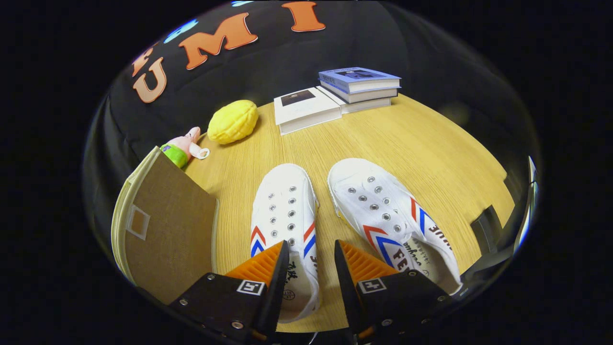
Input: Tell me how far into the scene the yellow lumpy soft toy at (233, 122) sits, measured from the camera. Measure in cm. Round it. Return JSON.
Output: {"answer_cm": 34}
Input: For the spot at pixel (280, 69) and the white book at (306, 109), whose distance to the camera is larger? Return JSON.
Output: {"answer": "spot at pixel (280, 69)"}
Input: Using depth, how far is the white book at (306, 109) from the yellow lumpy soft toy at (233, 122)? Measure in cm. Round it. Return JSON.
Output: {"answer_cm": 19}
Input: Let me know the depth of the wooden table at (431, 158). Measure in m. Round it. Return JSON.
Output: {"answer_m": 0.21}
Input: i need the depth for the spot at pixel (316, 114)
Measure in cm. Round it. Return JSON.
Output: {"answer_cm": 34}
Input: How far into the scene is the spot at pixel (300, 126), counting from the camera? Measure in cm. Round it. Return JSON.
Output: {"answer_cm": 36}
